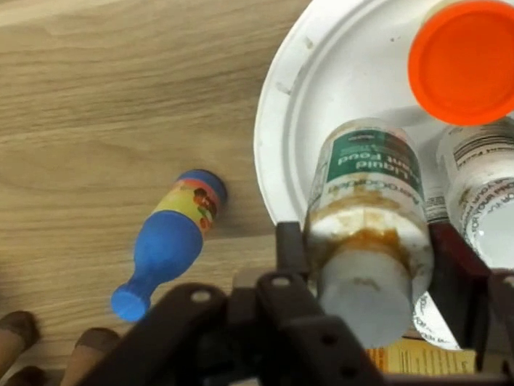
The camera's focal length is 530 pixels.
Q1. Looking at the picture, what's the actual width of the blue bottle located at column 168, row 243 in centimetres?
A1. Something like 3 cm.

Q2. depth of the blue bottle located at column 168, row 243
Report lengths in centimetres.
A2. Looks like 26 cm.

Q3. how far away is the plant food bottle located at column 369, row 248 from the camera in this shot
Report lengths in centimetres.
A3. Looks like 15 cm.

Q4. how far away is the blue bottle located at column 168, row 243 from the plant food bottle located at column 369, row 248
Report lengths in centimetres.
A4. Close to 13 cm.

